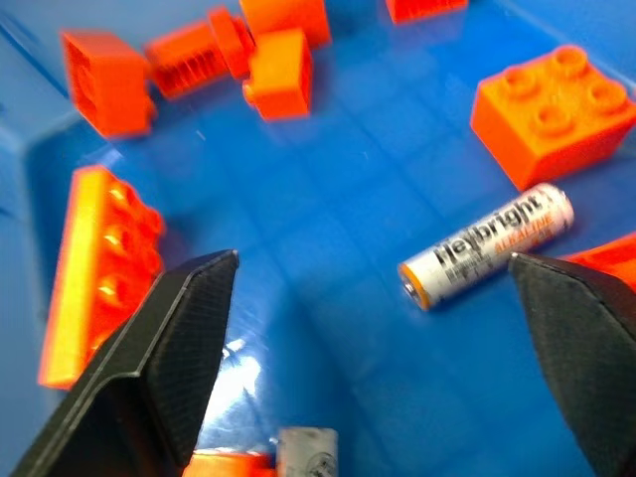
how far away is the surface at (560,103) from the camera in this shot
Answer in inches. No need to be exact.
~5 inches
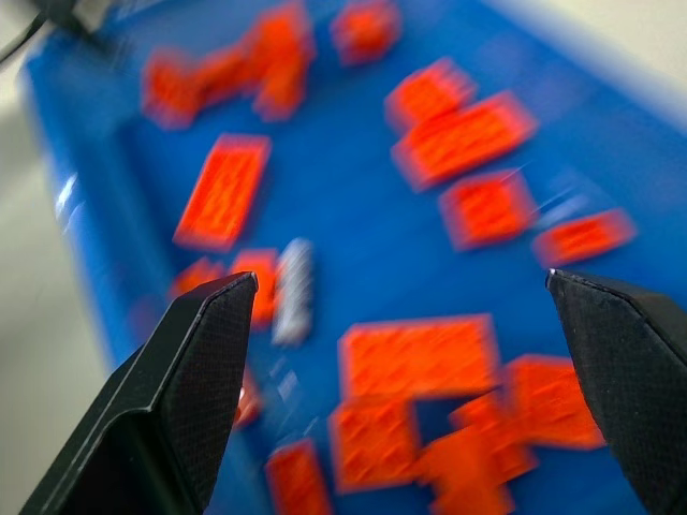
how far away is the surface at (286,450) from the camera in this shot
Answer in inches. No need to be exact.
~6 inches
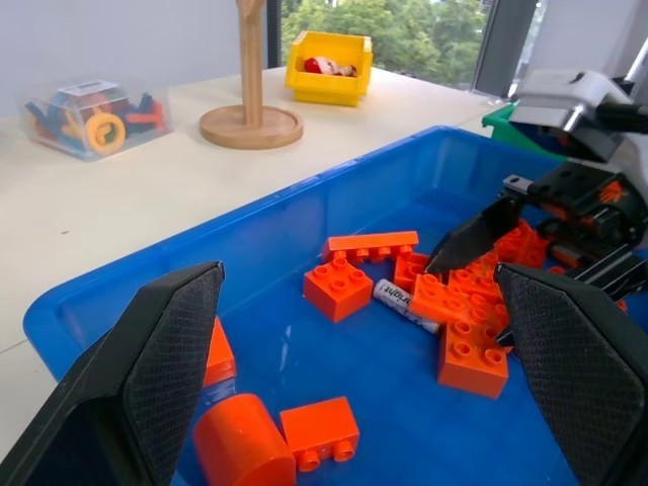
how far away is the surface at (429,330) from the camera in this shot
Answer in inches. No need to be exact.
~9 inches
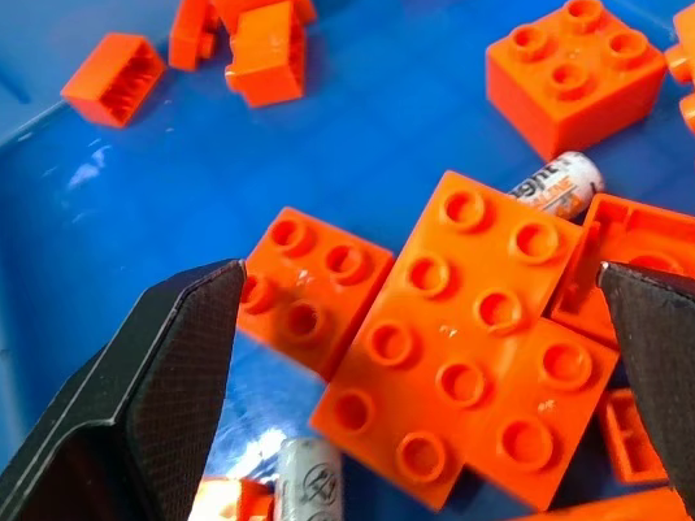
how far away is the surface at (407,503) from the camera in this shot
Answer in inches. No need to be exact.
~4 inches
